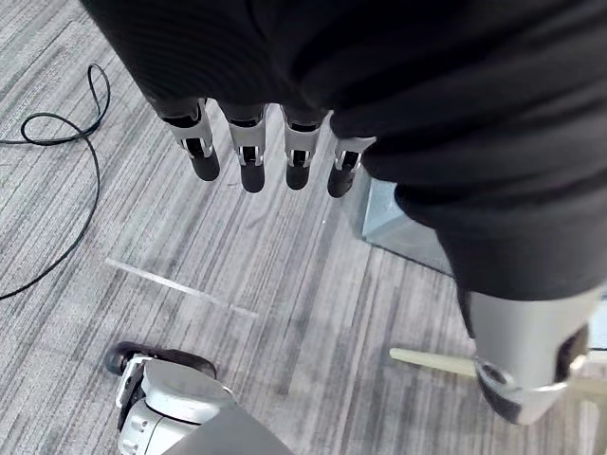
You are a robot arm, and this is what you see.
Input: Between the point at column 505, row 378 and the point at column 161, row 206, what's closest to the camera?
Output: point at column 505, row 378
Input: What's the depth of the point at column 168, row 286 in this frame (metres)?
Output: 0.573
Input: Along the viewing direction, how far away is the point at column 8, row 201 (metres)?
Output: 0.529
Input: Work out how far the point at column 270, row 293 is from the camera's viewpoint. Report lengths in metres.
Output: 0.632
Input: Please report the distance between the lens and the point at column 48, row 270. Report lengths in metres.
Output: 0.520
